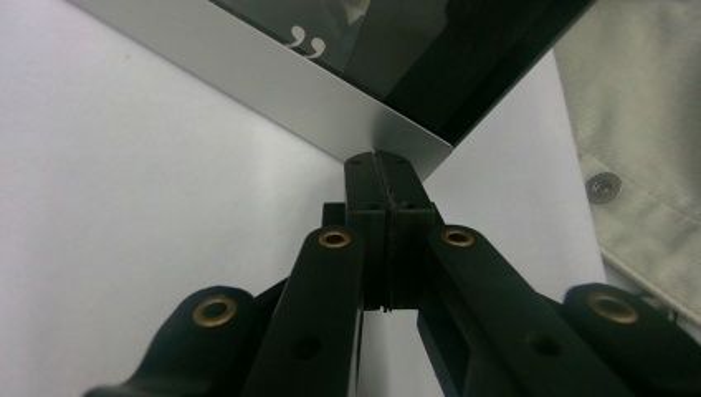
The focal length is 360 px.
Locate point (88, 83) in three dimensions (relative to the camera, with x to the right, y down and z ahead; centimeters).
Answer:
(-7.8, -3.4, 10.5)

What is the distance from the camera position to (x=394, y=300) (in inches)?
3.26

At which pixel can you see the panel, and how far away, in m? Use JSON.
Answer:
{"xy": [273, 81], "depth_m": 0.094}

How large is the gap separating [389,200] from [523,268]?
6.5 centimetres

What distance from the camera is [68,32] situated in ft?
0.35

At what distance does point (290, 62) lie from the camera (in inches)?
3.46

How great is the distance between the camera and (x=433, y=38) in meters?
0.07

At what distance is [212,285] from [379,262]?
1.90 inches

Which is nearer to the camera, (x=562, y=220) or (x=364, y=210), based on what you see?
(x=364, y=210)

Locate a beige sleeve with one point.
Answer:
(645, 131)

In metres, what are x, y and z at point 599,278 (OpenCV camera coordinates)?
(0.085, 0.027, 0.121)

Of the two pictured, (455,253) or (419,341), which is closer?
(455,253)

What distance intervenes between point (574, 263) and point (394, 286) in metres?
0.08

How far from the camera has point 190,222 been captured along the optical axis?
0.10 meters

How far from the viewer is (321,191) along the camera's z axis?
0.11 meters

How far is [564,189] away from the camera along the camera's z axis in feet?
0.42

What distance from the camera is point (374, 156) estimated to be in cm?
9.9

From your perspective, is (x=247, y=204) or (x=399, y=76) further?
(x=247, y=204)

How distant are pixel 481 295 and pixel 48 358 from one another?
10.1 cm
